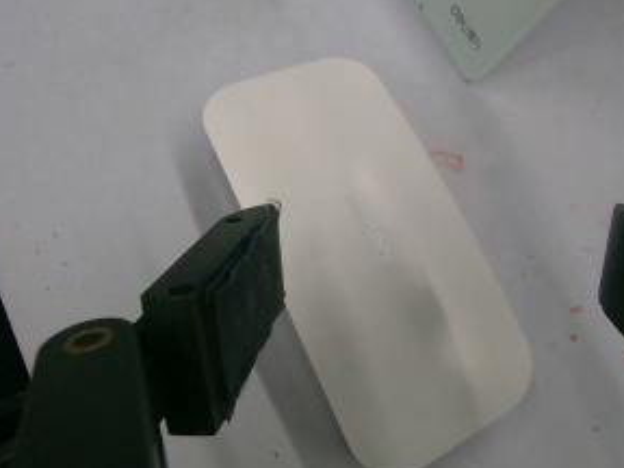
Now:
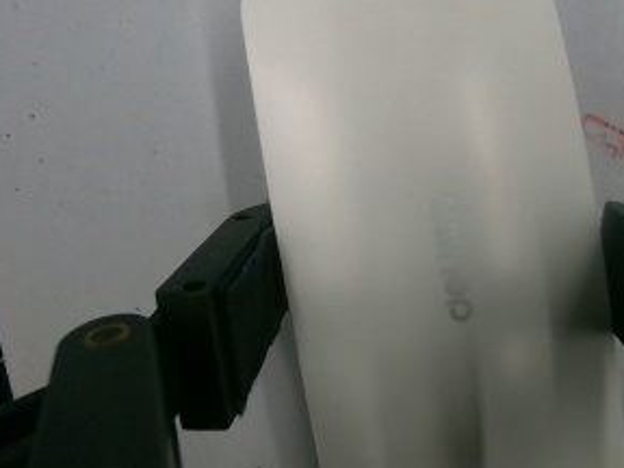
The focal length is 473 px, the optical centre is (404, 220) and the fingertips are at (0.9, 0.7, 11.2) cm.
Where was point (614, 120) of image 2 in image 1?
[450, 151]
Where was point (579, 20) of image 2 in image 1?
[409, 102]
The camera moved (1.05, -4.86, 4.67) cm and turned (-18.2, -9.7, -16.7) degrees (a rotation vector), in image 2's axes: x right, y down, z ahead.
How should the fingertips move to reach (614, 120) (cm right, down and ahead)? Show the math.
In image 1: (450, 151)
Lens distortion: small
With the camera's turn undone = (450, 151) rotated by (18.2, 9.7, 16.7) degrees = (586, 12)
Parallax in y = 12 − 120 = -108 px
Pixels from centre = 12 − 220 = -208 px
Depth = (focal length × move down − pixels from centre × move ahead) / parallax = (473 × (-4.86) − (-208) × 4.67) / (-108) = (-2298.78 − (-971.36)) / (-108) = -1327.42 / (-108) = 12.3 cm
Right of the camera = (x − centre x) × depth / focal length = (614 − 404) × 12.3 / 473 = 5.5 cm
Down from the camera = (y − centre y) × depth / focal length = (120 − 220) × 12.3 / 473 = -2.6 cm
From the fingertips = (right, down, depth) − fingertips = (5.5, -2.6, 12.3) − (0.9, 0.7, 11.2) = (4.6, -3.3, 1.1) cm
Between the fingers? no
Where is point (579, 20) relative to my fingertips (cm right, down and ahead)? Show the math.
In image 1: (409, 102)
Lens distortion: small
With the camera's turn undone = (409, 102) rotated by (18.2, 9.7, 16.7) degrees = (561, -60)
Parallax in y = -60 − 20 = -80 px
Pixels from centre = -60 − 220 = -280 px
Depth = (focal length × move down − pixels from centre × move ahead) / parallax = (473 × (-4.86) − (-280) × 4.67) / (-80) = (-2298.78 − (-1307.6)) / (-80) = -991.18 / (-80) = 12.4 cm
Right of the camera = (x − centre x) × depth / focal length = (579 − 404) × 12.4 / 473 = 4.6 cm
Down from the camera = (y − centre y) × depth / focal length = (20 − 220) × 12.4 / 473 = -5.2 cm
From the fingertips = (right, down, depth) − fingertips = (4.6, -5.2, 12.4) − (0.9, 0.7, 11.2) = (3.7, -5.9, 1.2) cm
Between the fingers? no
